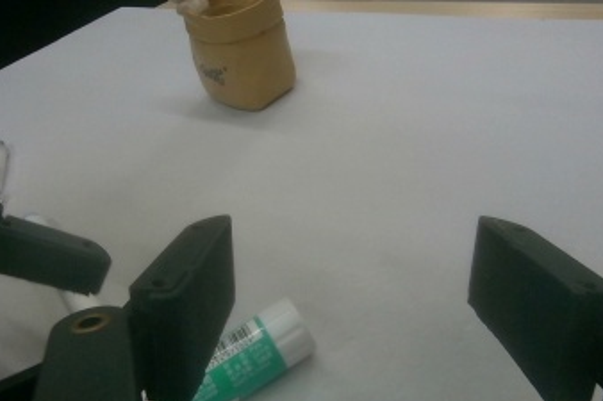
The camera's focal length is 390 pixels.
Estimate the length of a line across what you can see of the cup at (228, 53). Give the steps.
True span ≈ 8.0 cm
Opposite edges: (192, 62), (288, 40)
Apparent span = √((288 − 192)² + (62 − 40)²) = 98 px
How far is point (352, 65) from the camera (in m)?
0.35
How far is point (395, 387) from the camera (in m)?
0.15
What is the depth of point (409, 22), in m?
0.40
